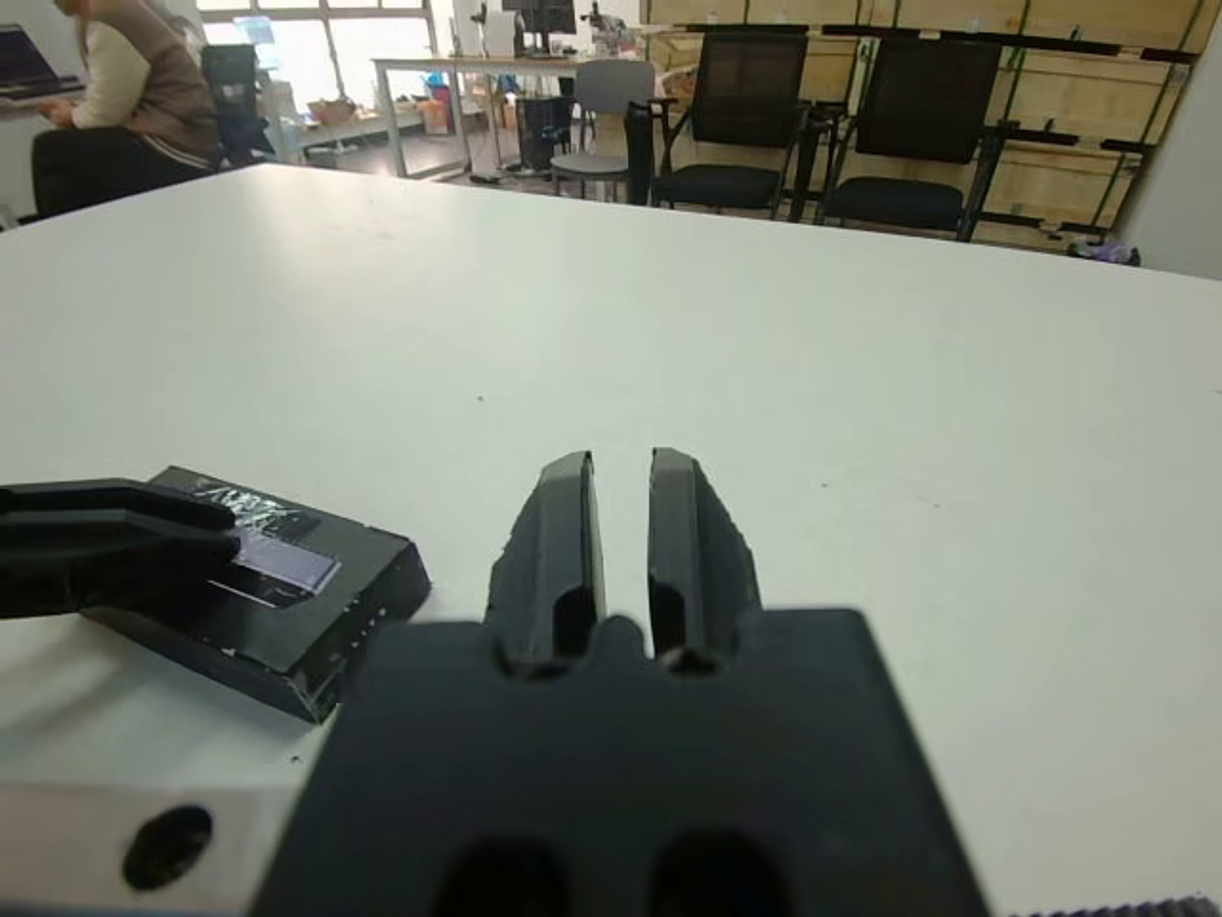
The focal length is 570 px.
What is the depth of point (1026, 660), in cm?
18.1
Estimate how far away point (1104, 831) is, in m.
0.14
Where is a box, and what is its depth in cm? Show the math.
Position in the image: (281, 625)
Edges: (220, 682), (303, 506)
Size in the image = √((303 - 220)² + (682 - 506)²) = 195 px
Real size ≈ 6.0 cm
Depth = focal length · real size / size in the image = 570 · 6.0 / 195 = 17.5 cm
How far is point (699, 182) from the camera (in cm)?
224.1
